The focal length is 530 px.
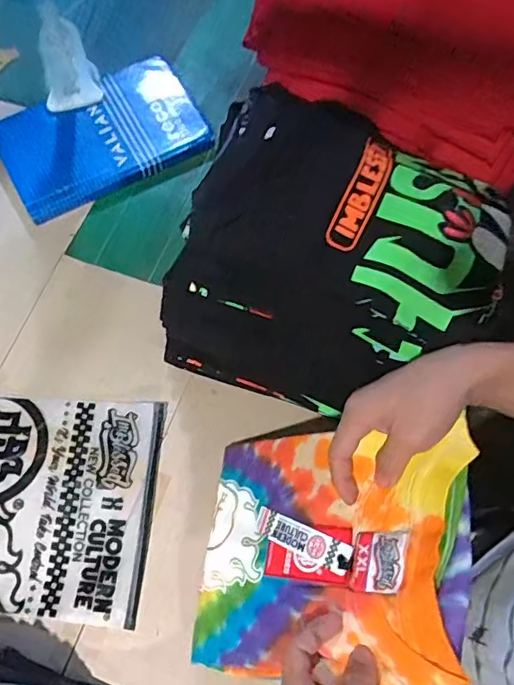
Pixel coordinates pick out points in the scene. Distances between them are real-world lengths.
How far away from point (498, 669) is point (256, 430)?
32.0 centimetres

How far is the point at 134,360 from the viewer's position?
63.8 centimetres

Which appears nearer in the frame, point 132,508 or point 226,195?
point 226,195

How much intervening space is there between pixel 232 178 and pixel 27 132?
1.437 feet

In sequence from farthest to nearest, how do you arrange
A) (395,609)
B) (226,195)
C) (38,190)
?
1. (38,190)
2. (226,195)
3. (395,609)

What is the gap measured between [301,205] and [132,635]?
451 mm

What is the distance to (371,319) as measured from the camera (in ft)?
1.534

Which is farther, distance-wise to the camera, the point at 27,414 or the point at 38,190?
the point at 38,190

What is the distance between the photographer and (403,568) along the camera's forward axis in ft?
1.287

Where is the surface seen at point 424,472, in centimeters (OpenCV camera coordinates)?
(12.9, 10.4, 41.2)

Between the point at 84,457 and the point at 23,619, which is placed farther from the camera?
the point at 84,457

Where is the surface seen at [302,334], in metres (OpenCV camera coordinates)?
(0.040, -0.004, 0.507)

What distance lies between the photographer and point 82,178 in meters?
0.748

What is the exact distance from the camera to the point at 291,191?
1.572 ft

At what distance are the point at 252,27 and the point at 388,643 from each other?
21.61 inches

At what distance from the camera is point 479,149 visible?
1.907 feet

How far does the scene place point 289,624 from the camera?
1.322 feet

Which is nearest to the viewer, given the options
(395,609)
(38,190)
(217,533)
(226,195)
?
(395,609)

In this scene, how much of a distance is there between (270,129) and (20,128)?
449 millimetres

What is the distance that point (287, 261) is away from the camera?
465 mm

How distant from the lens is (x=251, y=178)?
1.574ft

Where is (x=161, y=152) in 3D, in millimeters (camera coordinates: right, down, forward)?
(-136, -256, 764)

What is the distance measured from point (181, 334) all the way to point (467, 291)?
27.7cm
